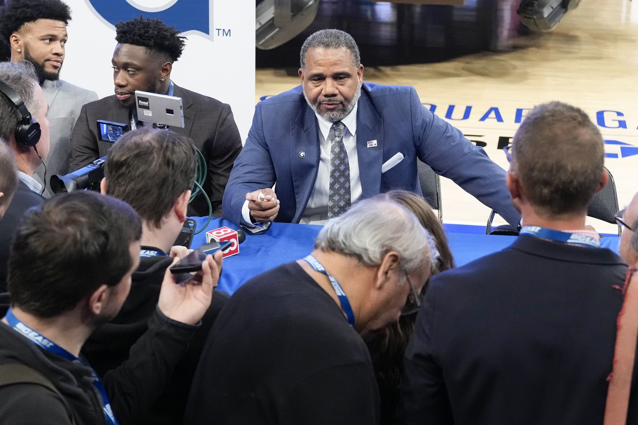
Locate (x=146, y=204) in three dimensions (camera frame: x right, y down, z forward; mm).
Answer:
(-471, -21, 1864)

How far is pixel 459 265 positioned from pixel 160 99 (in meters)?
1.33

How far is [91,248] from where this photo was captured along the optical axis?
135 centimetres

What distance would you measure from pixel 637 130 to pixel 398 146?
380 cm

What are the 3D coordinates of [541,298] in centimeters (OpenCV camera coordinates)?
(47, 18, 145)

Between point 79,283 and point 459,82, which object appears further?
point 459,82

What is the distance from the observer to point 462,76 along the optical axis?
283 inches

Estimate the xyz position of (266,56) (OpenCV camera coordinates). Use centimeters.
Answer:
(-57, -171, 748)

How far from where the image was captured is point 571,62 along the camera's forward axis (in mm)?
7395

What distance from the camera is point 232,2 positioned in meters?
4.75

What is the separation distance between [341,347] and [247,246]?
1.43 m

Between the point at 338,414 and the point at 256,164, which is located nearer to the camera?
the point at 338,414

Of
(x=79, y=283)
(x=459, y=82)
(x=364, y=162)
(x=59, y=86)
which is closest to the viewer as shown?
(x=79, y=283)

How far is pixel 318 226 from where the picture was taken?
305 cm

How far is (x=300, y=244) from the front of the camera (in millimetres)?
2857

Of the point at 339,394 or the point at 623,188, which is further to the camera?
the point at 623,188

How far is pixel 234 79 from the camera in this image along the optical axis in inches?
193

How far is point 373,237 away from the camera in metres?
1.65

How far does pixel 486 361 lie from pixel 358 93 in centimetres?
207

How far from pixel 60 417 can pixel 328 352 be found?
1.76 ft

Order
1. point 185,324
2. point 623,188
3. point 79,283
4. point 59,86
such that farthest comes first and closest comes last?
point 623,188 > point 59,86 > point 185,324 > point 79,283

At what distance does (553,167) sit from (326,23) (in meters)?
6.56

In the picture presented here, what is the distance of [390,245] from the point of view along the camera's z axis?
1651 mm
